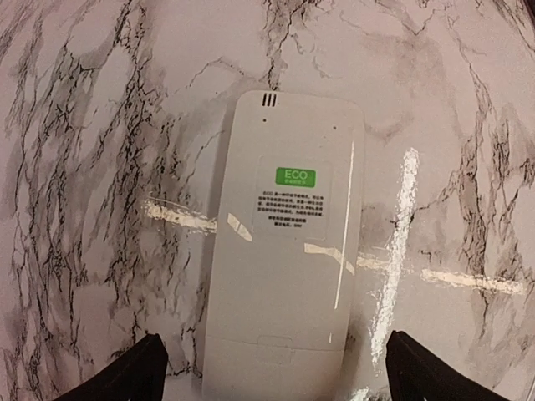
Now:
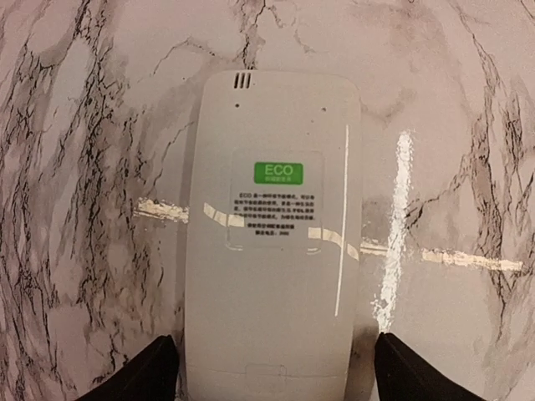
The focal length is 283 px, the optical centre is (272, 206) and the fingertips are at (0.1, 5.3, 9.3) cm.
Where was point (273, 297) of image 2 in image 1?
[285, 277]
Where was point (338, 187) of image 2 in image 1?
[343, 192]
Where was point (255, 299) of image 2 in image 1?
[270, 278]
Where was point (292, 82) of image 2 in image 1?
[309, 104]
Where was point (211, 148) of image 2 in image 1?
[241, 154]
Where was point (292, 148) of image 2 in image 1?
[307, 157]
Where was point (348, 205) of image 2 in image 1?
[350, 207]
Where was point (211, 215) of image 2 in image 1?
[238, 208]
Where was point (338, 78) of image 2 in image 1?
[347, 102]
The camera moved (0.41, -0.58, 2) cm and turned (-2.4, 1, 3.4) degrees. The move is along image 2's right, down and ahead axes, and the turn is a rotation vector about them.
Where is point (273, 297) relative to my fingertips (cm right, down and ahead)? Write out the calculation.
In image 1: (285, 277)
Lens distortion: small
Corrected for the turn = (285, 277) rotated by (2.4, -1, -3.4) degrees = (284, 264)
Parallax in y = 264 - 297 = -33 px
Pixels from centre = 264 - 206 = 58 px
Depth = (focal length × move down - pixels from centre × move ahead) / parallax = (283 × (-0.58) - 58 × 2) / (-33) = (-164.14 - 116) / (-33) = -280.14 / (-33) = 8.5 cm
Right of the camera = (x - centre x) × depth / focal length = (273 - 272) × 8.5 / 283 = 0.0 cm
Down from the camera = (y - centre y) × depth / focal length = (297 - 206) × 8.5 / 283 = 2.7 cm
Offset = (right, down, depth) - fingertips = (0.0, 2.7, 8.5) - (0.1, 5.3, 9.3) = (-0.1, -2.6, -0.8) cm
If I closed now, would that point be between the fingertips? no
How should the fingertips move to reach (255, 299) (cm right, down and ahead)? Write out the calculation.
In image 1: (270, 278)
Lens distortion: too large to triangulate
Estimated depth ≈ 8.2 cm
Right of the camera = (x - centre x) × depth / focal length = (255 - 272) × 8.2 / 283 = -0.5 cm
Down from the camera = (y - centre y) × depth / focal length = (299 - 206) × 8.2 / 283 = 2.7 cm
Offset = (right, down, depth) - fingertips = (-0.5, 2.7, 8.2) - (0.1, 5.3, 9.3) = (-0.6, -2.6, -1.1) cm
If I closed now, would that point be between the fingertips? no
